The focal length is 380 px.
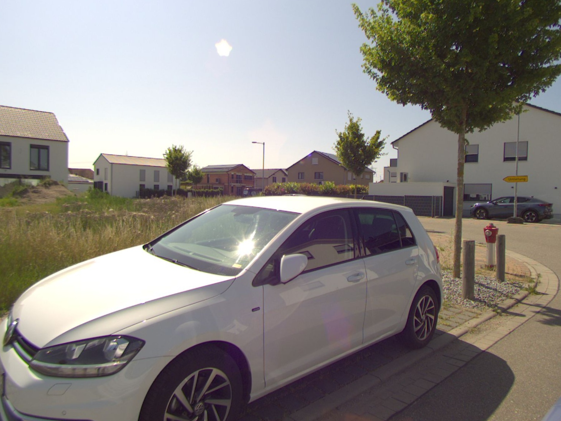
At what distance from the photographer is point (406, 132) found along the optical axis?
32.4m

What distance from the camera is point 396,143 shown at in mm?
33223

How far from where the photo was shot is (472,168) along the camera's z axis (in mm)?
29189

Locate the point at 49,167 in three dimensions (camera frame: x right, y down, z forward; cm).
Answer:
(-2259, -405, 3661)

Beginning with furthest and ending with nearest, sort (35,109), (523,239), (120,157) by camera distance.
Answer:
(120,157) > (35,109) > (523,239)

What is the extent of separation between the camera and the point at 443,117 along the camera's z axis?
6.74m

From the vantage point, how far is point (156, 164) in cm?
7328

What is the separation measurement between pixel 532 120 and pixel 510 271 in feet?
76.9

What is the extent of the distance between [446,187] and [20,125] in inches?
1539

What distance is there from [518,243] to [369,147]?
8.48 metres

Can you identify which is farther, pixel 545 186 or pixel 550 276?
pixel 545 186

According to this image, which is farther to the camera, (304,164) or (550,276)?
(304,164)

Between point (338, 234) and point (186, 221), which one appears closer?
point (338, 234)

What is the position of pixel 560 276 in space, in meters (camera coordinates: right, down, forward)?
(5.71, 1.29, 7.96)

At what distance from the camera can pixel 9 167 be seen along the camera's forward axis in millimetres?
34564

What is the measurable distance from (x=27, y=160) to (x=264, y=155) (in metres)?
22.5

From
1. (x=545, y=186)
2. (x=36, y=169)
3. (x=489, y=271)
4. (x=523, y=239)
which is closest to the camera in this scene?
(x=489, y=271)

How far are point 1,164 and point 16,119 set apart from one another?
4720 mm

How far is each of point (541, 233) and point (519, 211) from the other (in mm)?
6262

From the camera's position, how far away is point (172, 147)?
35.3 meters

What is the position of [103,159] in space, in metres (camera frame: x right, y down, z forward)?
(-32.39, -9.02, 68.80)

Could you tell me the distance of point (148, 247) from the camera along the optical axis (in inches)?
130

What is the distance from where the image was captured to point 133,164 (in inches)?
2736
